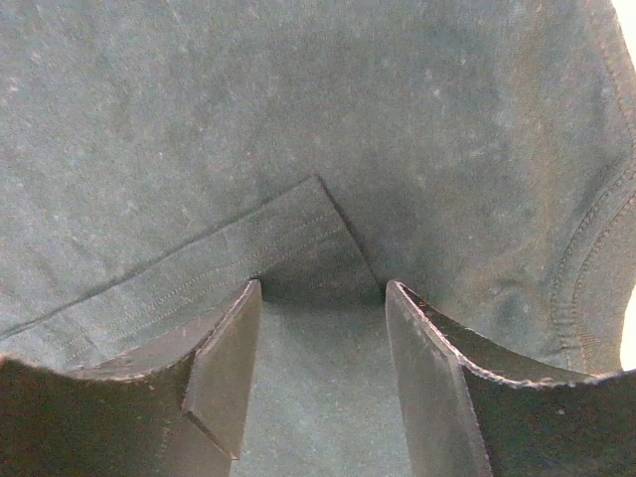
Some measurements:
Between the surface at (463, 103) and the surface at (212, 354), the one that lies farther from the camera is the surface at (463, 103).
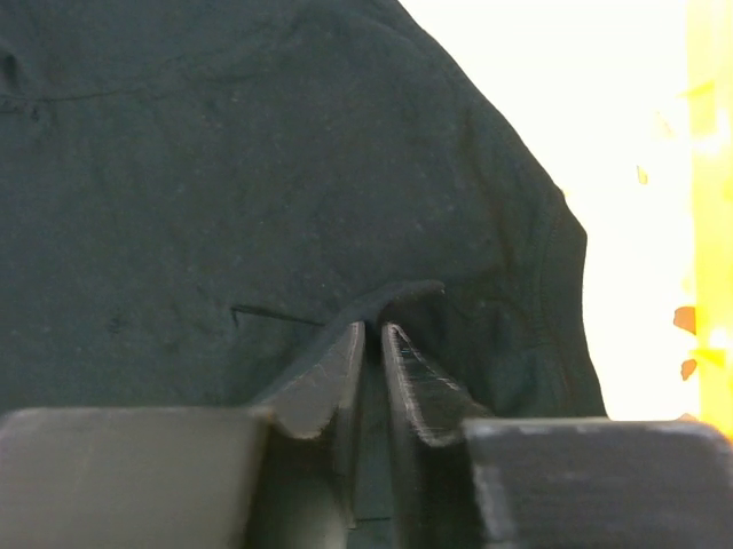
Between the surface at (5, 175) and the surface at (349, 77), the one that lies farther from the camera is the surface at (5, 175).
